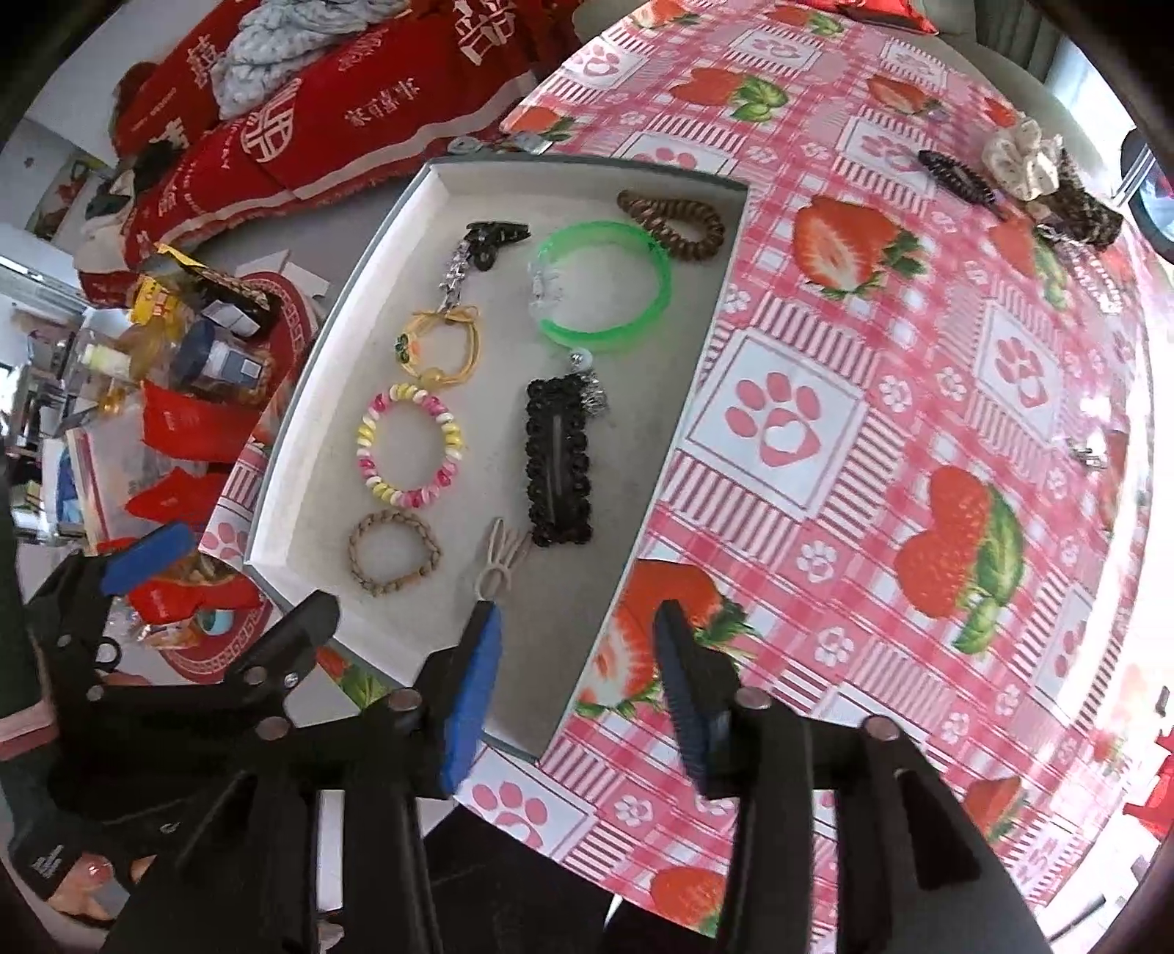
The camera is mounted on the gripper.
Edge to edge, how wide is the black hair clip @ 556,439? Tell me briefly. roughly 1.1 inches
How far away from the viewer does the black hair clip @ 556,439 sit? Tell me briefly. Its depth is about 8.2 inches.
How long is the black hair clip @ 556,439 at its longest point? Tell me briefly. I'd put the black hair clip @ 556,439 at 3.1 inches.
